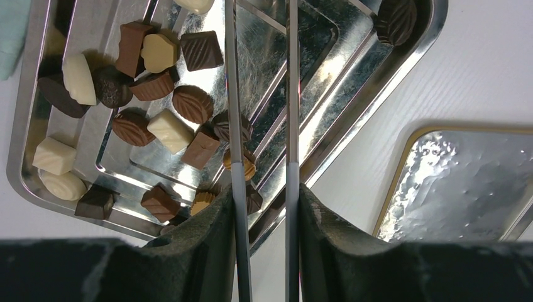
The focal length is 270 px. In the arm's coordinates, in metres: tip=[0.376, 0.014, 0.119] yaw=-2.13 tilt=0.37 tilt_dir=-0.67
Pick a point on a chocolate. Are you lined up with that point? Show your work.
Chocolate: at (200, 47)
Where the gripper would land: (262, 113)
Offset right in the picture ≈ -0.044 m
Offset up in the picture ≈ 0.060 m
Picture right, in the arm's axes = (cos(yaw), sin(yaw)) = (cos(-2.13), sin(-2.13)) = (-0.531, -0.848)
Picture up, in the arm's axes = (-sin(yaw), cos(yaw)) = (0.848, -0.531)
Move = offset right × picture right + offset up × picture up = -0.044 × (-0.531, -0.848) + 0.060 × (0.848, -0.531) = (0.074, 0.005) m
New position = tip + move = (0.376, 0.014) + (0.074, 0.005) = (0.450, 0.019) m
Distance to move = √(0.074² + 0.005²) = 0.074 m
Lined up (within 0.02 m)? 0.074 ≥ 0.02, so no
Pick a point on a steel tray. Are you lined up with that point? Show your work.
Steel tray: at (354, 69)
Where the gripper would land: (262, 113)
Offset right in the picture ≈ 0.076 m
Offset up in the picture ≈ 0.038 m
Picture right, in the arm's axes = (cos(yaw), sin(yaw)) = (cos(-2.13), sin(-2.13)) = (-0.531, -0.848)
Picture up, in the arm's axes = (-sin(yaw), cos(yaw)) = (0.848, -0.531)
Move = offset right × picture right + offset up × picture up = 0.076 × (-0.531, -0.848) + 0.038 × (0.848, -0.531) = (-0.008, -0.085) m
New position = tip + move = (0.376, 0.014) + (-0.008, -0.085) = (0.368, -0.071) m
Distance to move = √((-0.008)² + (-0.085)²) = 0.085 m
Lined up (within 0.02 m)? 0.085 ≥ 0.02, so no
